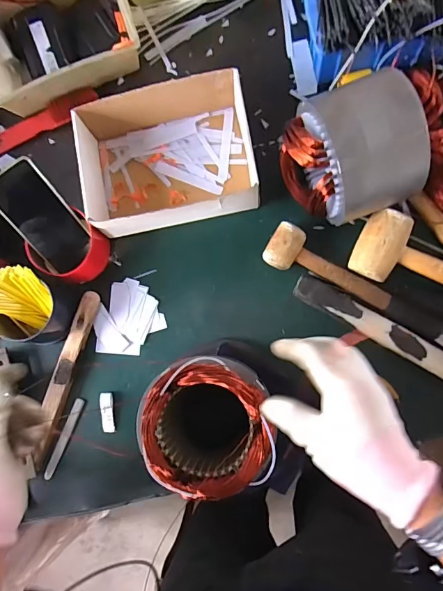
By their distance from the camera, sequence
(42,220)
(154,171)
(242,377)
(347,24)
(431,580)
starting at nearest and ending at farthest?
1. (431,580)
2. (242,377)
3. (347,24)
4. (154,171)
5. (42,220)

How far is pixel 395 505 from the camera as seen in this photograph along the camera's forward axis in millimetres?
290

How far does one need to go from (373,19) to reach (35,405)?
596 millimetres

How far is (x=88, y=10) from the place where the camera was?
66.7 centimetres

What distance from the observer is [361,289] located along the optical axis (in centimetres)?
56.0

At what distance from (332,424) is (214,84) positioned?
51.3 centimetres

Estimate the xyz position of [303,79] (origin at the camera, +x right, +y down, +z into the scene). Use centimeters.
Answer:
(12.5, -33.0, 64.8)

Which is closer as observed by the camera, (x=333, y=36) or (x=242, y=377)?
(x=242, y=377)

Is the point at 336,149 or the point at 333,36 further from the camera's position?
the point at 333,36

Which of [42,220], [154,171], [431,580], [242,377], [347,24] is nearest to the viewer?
[431,580]

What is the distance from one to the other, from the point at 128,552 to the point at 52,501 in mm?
933

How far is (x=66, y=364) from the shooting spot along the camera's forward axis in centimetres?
59.9

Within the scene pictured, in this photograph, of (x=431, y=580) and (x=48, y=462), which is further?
(x=48, y=462)

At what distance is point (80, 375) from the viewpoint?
2.019ft

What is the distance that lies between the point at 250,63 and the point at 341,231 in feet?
1.023

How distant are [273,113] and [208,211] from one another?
0.200m

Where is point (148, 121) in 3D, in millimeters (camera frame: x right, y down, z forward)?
(-114, -269, 646)

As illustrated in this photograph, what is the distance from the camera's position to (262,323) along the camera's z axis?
60.5cm

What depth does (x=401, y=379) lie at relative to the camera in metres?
0.605

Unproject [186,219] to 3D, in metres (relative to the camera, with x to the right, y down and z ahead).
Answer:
(-0.051, -0.108, 0.586)

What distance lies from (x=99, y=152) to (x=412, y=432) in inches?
25.90

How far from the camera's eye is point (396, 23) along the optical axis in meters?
0.519

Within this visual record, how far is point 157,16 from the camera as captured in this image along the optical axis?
0.685 m
